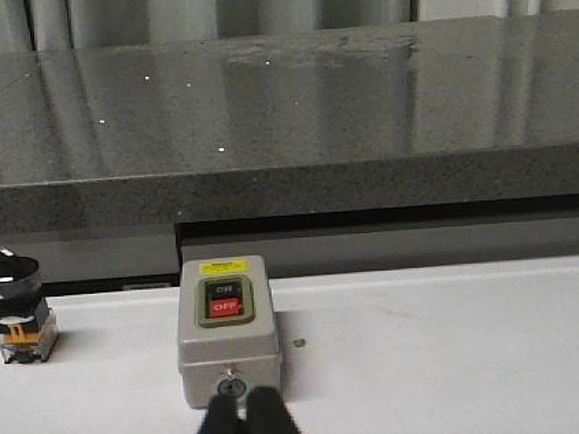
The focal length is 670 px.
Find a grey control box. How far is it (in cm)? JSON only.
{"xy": [229, 341], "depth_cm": 37.5}
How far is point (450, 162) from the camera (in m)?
0.483
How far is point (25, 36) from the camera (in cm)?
102.6
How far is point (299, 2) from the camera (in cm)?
103.6
